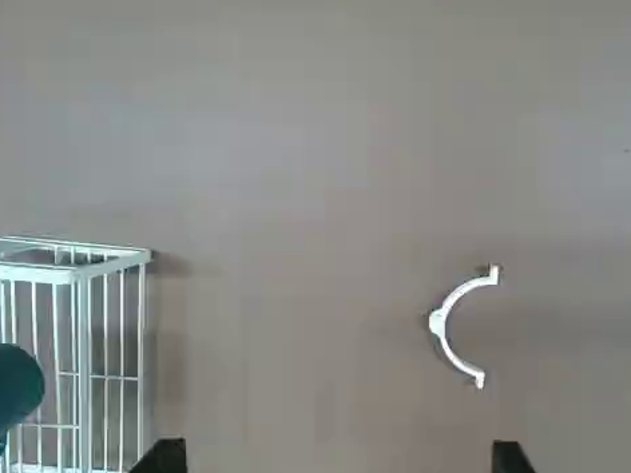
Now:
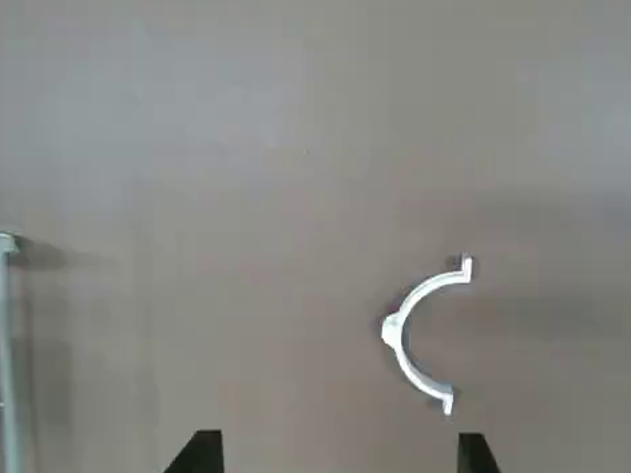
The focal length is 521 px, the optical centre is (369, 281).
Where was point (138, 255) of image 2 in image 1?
[245, 265]
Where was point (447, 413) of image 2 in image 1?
[479, 387]
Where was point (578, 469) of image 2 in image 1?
[582, 434]
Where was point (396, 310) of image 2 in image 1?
[440, 306]
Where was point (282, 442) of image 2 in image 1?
[350, 412]
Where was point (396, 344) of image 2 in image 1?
[440, 332]
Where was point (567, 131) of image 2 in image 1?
[566, 172]
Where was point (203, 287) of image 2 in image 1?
[293, 289]
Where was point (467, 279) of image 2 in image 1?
[495, 282]
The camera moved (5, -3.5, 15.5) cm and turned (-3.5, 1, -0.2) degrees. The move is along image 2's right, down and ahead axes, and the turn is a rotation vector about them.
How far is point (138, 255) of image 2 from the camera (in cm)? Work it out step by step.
Match in image 1: (245, 265)
Lens distortion: small
Without the rotation = (245, 265) rotated by (3.5, -1, 0.2) degrees = (235, 232)
Parallax in x = 235 − 138 = 97 px
Pixels from centre = 235 − 369 = -134 px
Depth = (focal length × move right − pixels from centre × move ahead) / parallax = (521 × 5 − (-134) × 15.5) / 97 = (2605 − (-2077)) / 97 = 4682 / 97 = 48.3 cm
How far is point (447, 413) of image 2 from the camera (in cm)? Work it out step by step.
Match in image 1: (479, 387)
Lens distortion: small
Without the rotation = (479, 387) rotated by (3.5, -1, 0.2) degrees = (468, 354)
Parallax in y = 354 − 413 = -59 px
Pixels from centre = 354 − 281 = 73 px
Depth = (focal length × move down − pixels from centre × move ahead) / parallax = (521 × (-3.5) − 73 × 15.5) / (-59) = (-1823.5 − 1131.5) / (-59) = -2955 / (-59) = 50.1 cm
